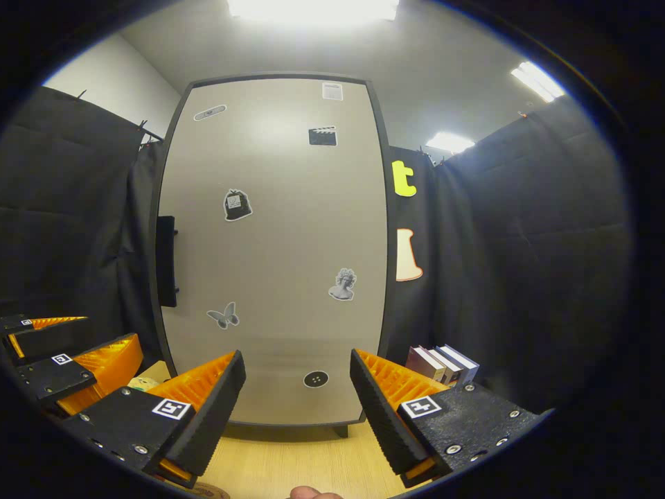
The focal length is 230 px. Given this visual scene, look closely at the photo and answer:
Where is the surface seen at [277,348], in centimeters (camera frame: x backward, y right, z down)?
(-30.7, -8.1, 17.7)

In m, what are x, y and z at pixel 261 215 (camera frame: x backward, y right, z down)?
(-0.308, -0.103, -0.058)

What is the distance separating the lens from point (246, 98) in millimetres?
310

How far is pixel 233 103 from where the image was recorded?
1.003 feet

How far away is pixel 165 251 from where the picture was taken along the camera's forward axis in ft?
0.83

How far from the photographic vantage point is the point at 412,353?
1.588 feet

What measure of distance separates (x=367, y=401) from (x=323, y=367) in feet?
0.84

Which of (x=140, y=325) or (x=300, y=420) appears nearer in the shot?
(x=300, y=420)

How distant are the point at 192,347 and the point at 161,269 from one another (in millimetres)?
157

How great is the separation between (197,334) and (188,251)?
153 mm

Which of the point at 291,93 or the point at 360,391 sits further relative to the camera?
the point at 291,93

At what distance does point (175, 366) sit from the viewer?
0.887 feet

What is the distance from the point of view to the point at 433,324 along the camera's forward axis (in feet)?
3.21

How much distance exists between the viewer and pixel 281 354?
1.010ft

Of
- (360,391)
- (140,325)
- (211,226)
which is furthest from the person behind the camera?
(140,325)

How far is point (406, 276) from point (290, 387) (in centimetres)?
94.2

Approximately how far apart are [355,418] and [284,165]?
1.822 feet

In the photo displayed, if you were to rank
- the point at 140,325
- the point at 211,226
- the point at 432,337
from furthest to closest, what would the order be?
the point at 432,337
the point at 140,325
the point at 211,226

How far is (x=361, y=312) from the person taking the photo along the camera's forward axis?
0.33m

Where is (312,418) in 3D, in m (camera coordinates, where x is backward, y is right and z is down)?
(-0.312, -0.020, 0.375)

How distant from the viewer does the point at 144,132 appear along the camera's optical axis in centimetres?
98.1

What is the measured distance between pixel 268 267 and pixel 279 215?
0.09m
